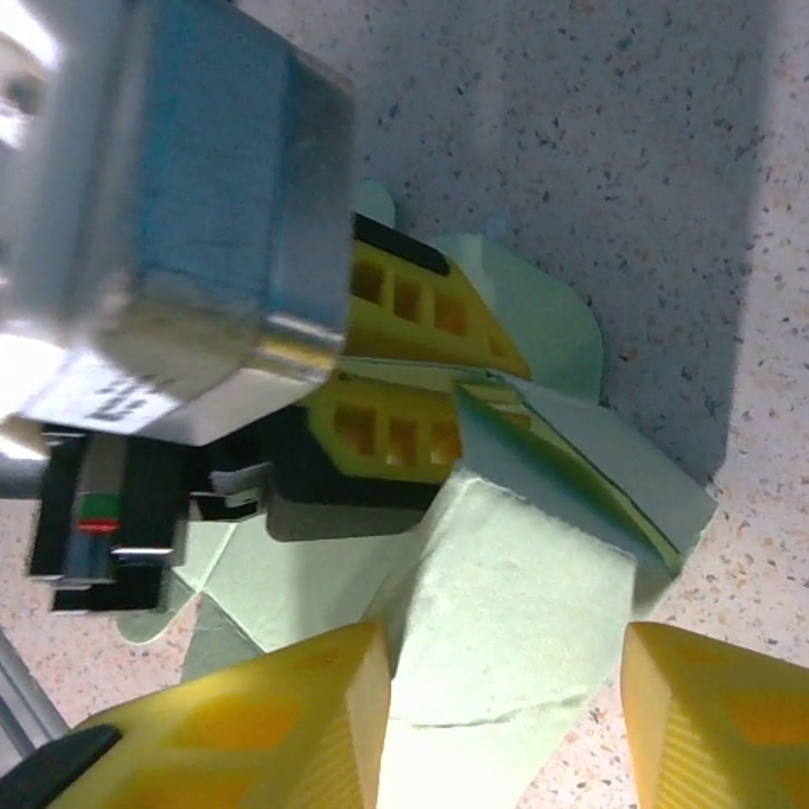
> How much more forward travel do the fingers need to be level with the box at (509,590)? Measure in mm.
10
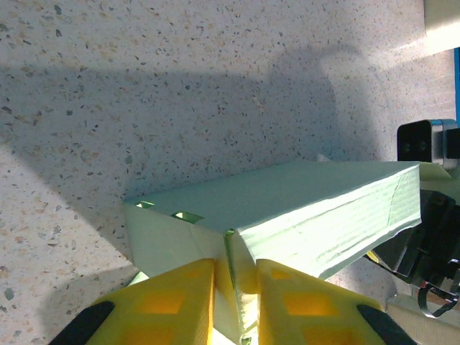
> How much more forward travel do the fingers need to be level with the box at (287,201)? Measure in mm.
30
